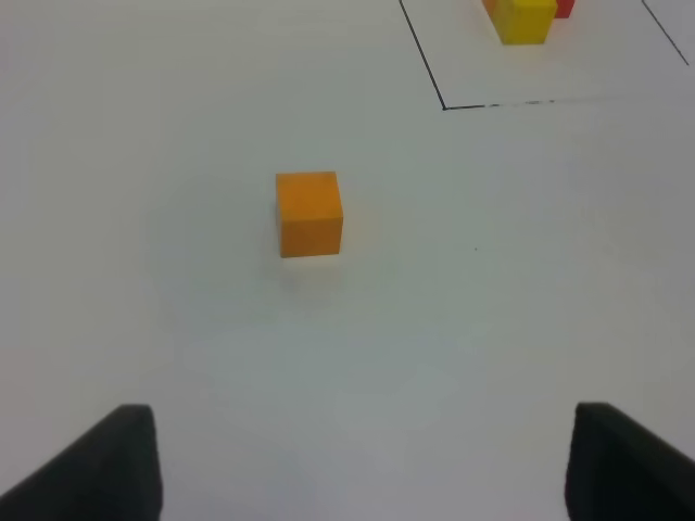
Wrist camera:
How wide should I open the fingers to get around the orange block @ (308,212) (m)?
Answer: 0.040
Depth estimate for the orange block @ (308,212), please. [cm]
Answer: 41.0
